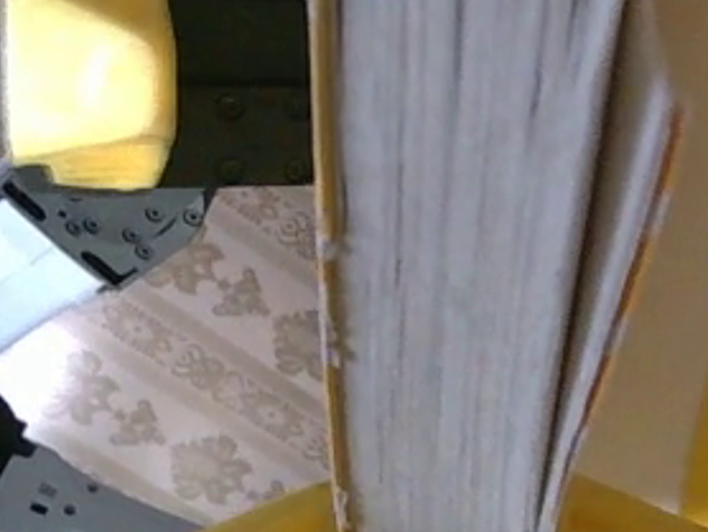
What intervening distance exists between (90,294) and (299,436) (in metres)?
0.524

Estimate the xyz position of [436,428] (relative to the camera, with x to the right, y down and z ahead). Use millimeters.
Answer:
(5, 10, 64)

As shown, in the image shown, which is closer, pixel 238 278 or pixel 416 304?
pixel 416 304

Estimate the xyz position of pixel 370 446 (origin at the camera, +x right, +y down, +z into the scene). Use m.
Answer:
(0.001, 0.011, 0.065)

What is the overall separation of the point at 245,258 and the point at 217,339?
0.074 metres

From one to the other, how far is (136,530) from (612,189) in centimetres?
49.8

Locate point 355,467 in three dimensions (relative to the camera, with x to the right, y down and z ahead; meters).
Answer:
(0.000, 0.013, 0.067)

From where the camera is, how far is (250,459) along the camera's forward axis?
0.881m

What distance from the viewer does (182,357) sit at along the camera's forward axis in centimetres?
83.8

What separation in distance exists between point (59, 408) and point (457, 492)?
0.817 meters

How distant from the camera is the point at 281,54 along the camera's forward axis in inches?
9.05

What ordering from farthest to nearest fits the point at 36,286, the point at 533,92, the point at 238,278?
the point at 238,278
the point at 36,286
the point at 533,92

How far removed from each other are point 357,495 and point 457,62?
0.102 ft

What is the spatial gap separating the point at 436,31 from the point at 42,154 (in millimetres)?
126

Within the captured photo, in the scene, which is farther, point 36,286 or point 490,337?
point 36,286

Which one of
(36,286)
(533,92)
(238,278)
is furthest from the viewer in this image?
(238,278)

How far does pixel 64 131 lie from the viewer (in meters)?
0.161

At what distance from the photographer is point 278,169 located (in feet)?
0.778

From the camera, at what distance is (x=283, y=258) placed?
0.816 m

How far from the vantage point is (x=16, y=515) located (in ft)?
1.612

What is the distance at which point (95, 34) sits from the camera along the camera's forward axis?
154 millimetres

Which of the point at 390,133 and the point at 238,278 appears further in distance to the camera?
the point at 238,278

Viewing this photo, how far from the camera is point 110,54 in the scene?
153 mm
